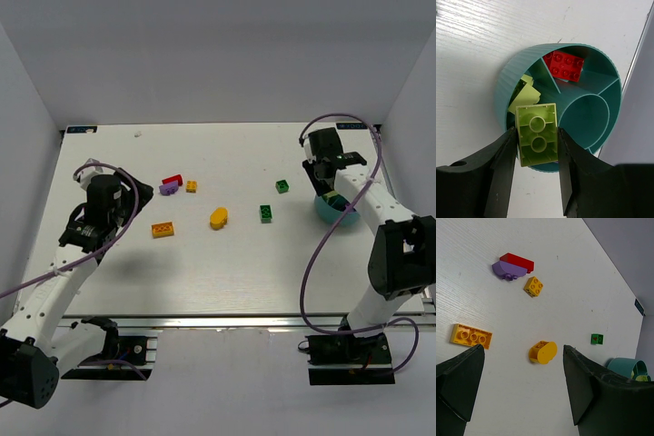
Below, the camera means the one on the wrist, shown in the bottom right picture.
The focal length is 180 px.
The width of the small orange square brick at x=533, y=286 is 0.035 meters.
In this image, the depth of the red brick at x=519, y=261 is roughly 0.347 meters.
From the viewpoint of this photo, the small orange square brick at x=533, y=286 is 0.386 meters away.
